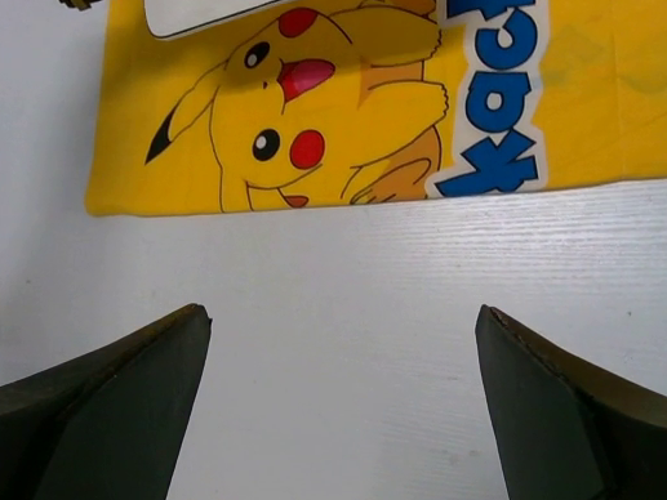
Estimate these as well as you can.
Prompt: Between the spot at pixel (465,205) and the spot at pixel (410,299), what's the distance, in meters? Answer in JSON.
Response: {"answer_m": 0.080}

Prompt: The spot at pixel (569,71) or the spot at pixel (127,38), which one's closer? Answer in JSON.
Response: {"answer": "spot at pixel (569,71)"}

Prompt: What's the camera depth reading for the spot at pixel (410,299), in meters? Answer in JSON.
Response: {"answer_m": 0.375}

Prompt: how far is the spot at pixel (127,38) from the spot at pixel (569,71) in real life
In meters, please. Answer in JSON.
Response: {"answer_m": 0.462}

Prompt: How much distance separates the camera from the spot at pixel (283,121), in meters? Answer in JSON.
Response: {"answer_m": 0.451}

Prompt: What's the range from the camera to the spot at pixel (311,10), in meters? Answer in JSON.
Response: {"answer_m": 0.452}

